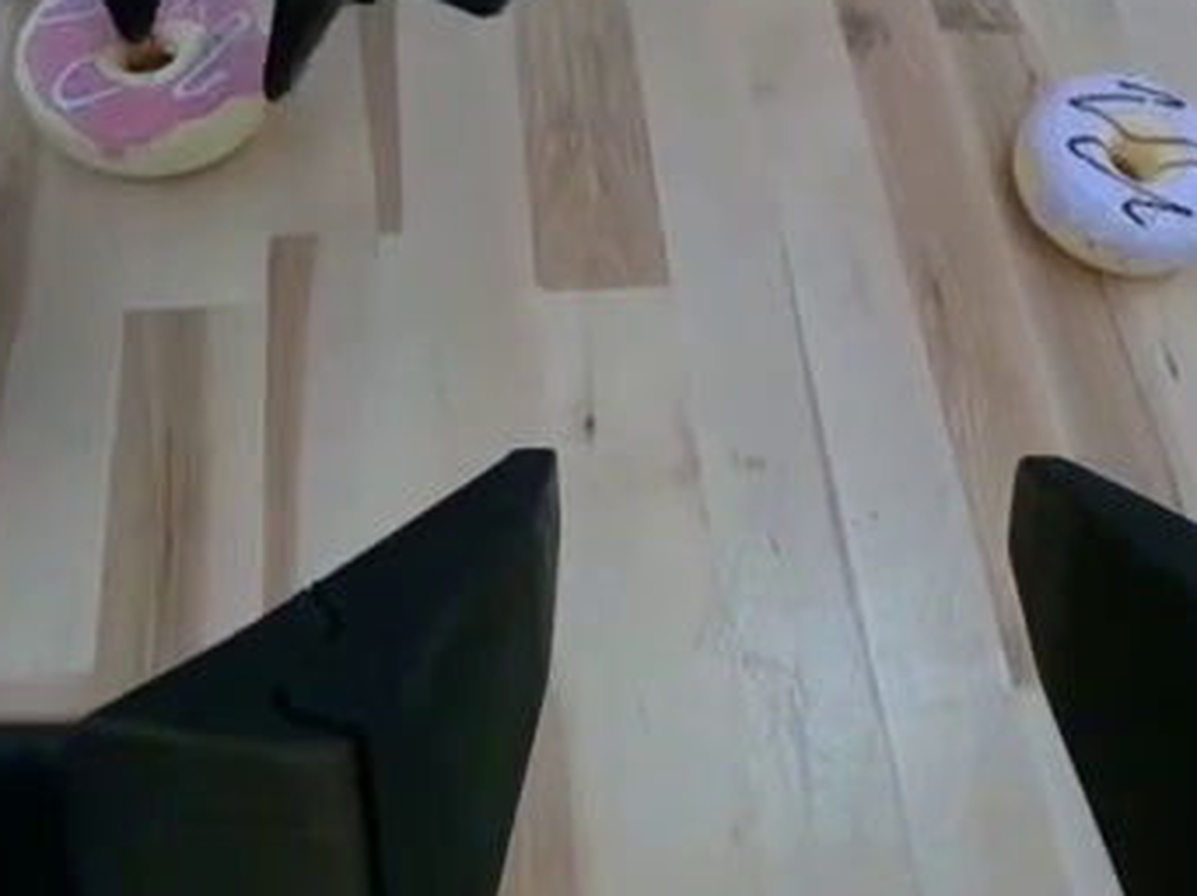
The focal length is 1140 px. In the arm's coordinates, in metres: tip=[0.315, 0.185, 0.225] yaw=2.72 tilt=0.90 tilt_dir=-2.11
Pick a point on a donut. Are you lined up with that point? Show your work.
Donut: pixel (1121, 162)
Where the gripper would land if lowered straight down: (597, 806)
Offset right in the image ≈ 0.190 m
Offset up in the image ≈ 0.229 m
Image right, in the arm's axes = (cos(yaw), sin(yaw)) = (cos(2.72), sin(2.72)) = (-0.912, 0.409)
Image up, in the arm's axes = (-sin(yaw), cos(yaw)) = (-0.409, -0.912)
Move = offset right · image right + offset up · image up = 0.190 · (-0.912, 0.409) + 0.229 · (-0.409, -0.912) = (-0.267, -0.131) m
Goal = tip + move = (0.315, 0.185) + (-0.267, -0.131) = (0.048, 0.054) m
Distance to move = √((-0.267)² + (-0.131)²) = 0.297 m
Lined up (within 0.02 m)? 0.297 ≥ 0.02, so no
